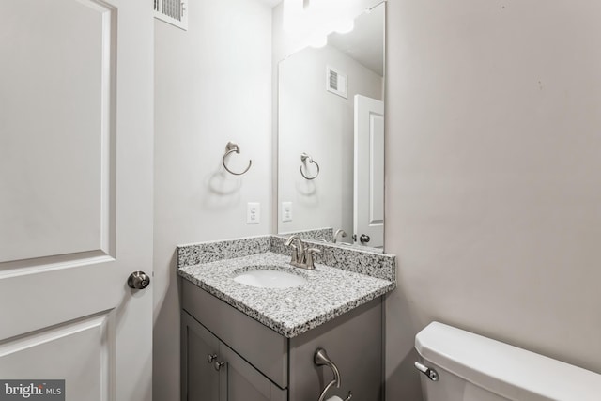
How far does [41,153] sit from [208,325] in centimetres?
79

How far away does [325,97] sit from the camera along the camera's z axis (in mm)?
1375

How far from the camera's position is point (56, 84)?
777 millimetres

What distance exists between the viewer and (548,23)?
738mm

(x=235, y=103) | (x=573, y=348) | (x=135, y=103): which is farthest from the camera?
(x=235, y=103)

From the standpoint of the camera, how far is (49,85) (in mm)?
766

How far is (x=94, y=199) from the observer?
2.79ft

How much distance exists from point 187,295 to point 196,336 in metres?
0.18

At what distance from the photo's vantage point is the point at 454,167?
35.7 inches

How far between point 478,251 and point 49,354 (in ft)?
4.43

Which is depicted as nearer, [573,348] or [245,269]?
[573,348]

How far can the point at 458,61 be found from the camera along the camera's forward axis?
35.3 inches

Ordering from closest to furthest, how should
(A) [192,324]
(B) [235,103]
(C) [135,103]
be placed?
(C) [135,103] → (A) [192,324] → (B) [235,103]

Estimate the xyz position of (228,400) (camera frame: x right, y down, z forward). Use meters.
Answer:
(-0.25, 0.70, 0.93)

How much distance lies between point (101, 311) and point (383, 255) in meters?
1.01

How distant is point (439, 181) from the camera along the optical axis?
943 millimetres

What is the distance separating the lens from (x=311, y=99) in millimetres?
1428

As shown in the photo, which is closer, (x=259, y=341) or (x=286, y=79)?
(x=259, y=341)

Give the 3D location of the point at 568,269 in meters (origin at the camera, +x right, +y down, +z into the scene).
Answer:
(0.72, 0.18, 0.71)

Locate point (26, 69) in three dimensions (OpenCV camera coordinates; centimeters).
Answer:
(-75, -36, 73)

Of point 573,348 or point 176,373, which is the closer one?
point 573,348

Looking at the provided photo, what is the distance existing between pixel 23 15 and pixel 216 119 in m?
0.71

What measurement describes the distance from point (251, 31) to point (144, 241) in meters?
1.25
